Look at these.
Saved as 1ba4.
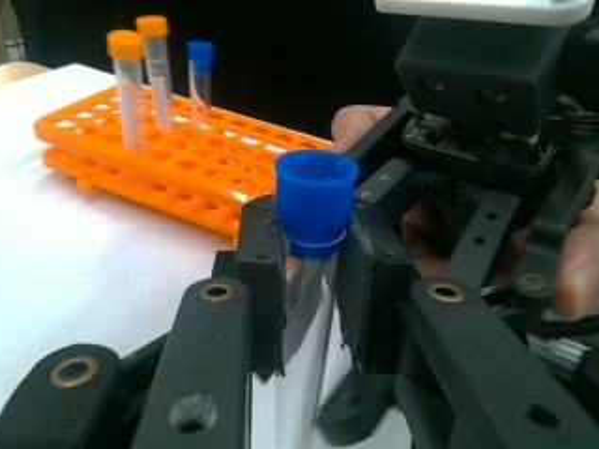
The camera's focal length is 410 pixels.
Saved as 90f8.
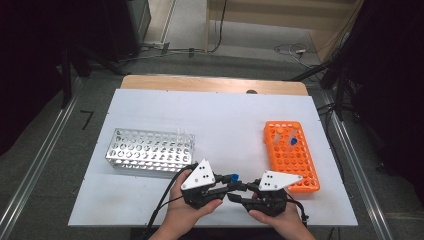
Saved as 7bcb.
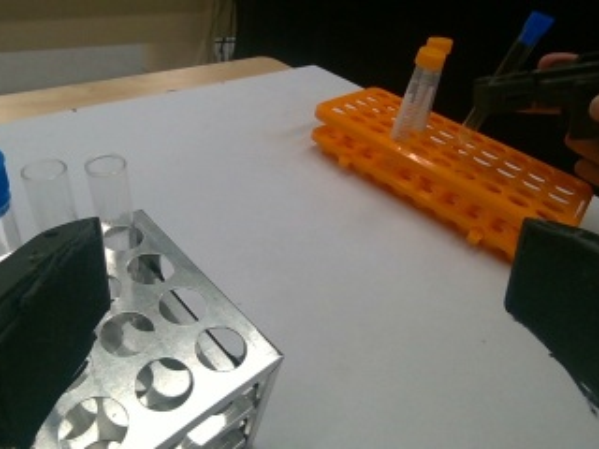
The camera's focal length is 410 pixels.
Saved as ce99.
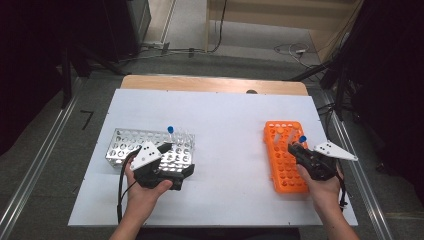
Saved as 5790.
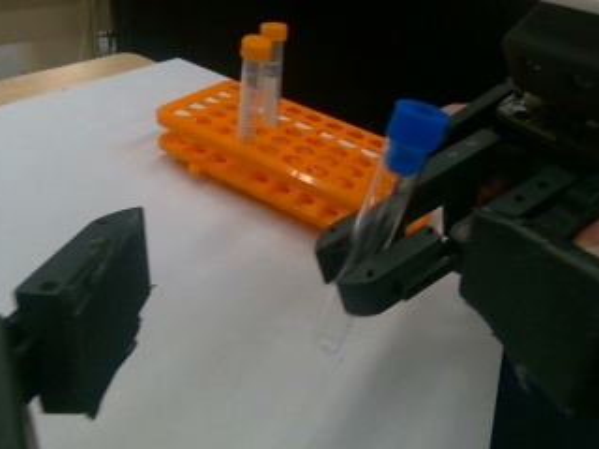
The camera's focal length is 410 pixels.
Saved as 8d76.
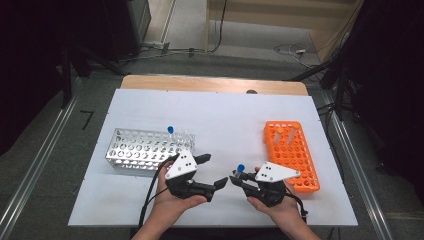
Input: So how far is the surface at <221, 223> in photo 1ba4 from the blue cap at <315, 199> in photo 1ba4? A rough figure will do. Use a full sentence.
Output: The actual distance between the surface at <221, 223> in photo 1ba4 and the blue cap at <315, 199> in photo 1ba4 is close to 210 millimeters.
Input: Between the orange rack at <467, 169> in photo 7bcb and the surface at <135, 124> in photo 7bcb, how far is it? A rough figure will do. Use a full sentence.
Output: The distance of the surface at <135, 124> in photo 7bcb from the orange rack at <467, 169> in photo 7bcb is about 317 millimeters.
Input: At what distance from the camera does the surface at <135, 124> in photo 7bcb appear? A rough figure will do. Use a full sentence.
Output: Measured from the camera, the surface at <135, 124> in photo 7bcb is 396 millimeters away.
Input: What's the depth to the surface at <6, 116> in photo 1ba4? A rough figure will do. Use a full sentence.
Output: From the lens, the surface at <6, 116> in photo 1ba4 is about 386 millimeters away.
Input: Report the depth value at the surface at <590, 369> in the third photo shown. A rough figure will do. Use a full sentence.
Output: The distance between the camera and the surface at <590, 369> in the third photo shown comes out to 78 millimeters.
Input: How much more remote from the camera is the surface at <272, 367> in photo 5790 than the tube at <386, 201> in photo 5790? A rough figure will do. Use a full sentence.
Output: The depth of the surface at <272, 367> in photo 5790 exceeds that of the tube at <386, 201> in photo 5790 by 97 millimeters.
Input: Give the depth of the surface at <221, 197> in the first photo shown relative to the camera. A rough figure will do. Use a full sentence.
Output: Measured from the camera, the surface at <221, 197> in the first photo shown is 276 millimeters away.
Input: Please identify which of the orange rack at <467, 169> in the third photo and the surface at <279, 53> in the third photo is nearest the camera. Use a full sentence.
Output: Depth-wise, of the orange rack at <467, 169> in the third photo and the surface at <279, 53> in the third photo, the nearer is the orange rack at <467, 169> in the third photo.
